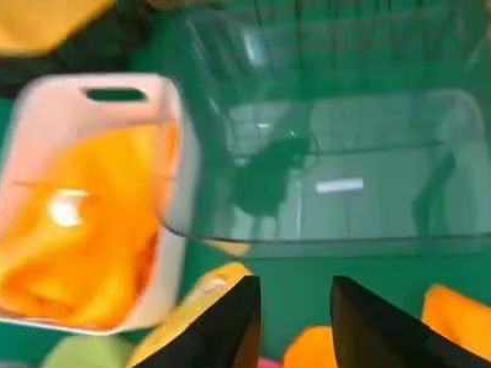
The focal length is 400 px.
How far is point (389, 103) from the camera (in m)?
0.364
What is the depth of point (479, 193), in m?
0.328
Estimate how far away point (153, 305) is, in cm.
29.4
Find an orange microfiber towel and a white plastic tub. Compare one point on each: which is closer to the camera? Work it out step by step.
Orange microfiber towel: pixel (62, 269), depth ≈ 27.1 cm
White plastic tub: pixel (59, 117), depth ≈ 34.6 cm
Depths: 27.1 < 34.6
Answer: orange microfiber towel
